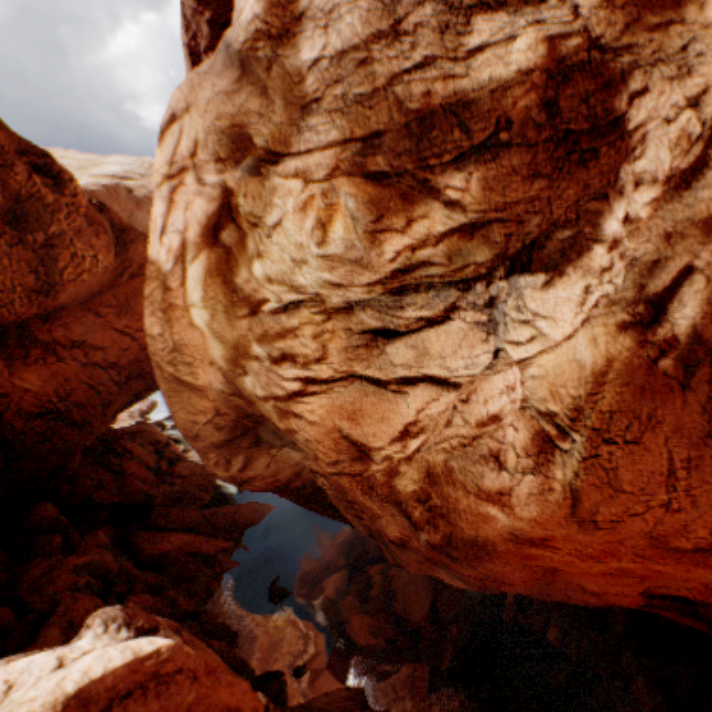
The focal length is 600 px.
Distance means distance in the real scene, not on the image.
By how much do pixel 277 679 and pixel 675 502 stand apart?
86.0ft

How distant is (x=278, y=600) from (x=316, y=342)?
2624 cm

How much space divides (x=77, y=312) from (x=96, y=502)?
13701 millimetres

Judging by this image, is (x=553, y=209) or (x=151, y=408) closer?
(x=553, y=209)

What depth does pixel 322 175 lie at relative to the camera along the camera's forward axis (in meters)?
17.7

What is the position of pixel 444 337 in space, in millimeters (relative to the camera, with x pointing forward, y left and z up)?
(15551, -2328, 415)

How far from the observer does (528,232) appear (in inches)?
611

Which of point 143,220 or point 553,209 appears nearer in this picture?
point 553,209

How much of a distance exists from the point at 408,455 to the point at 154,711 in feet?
26.5

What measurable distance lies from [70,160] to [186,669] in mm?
40220

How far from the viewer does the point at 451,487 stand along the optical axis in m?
15.2

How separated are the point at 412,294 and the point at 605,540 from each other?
8078mm

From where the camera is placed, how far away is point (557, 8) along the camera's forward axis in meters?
15.9

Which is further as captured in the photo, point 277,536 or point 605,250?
point 277,536

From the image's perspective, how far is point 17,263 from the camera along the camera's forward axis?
31696 millimetres

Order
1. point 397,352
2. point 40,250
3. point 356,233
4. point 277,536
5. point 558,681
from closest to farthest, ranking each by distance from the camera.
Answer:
point 397,352 → point 356,233 → point 558,681 → point 40,250 → point 277,536

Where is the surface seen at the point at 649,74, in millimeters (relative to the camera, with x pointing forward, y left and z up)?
(14526, -6997, 6577)

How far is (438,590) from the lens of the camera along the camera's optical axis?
35535mm

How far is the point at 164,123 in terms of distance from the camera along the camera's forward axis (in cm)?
2223

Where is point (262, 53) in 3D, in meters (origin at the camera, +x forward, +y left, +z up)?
(19.01, 2.38, 8.20)

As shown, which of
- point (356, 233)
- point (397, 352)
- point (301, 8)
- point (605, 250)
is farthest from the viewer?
point (301, 8)

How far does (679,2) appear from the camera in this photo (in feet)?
51.1

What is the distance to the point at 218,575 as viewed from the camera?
41.6 metres
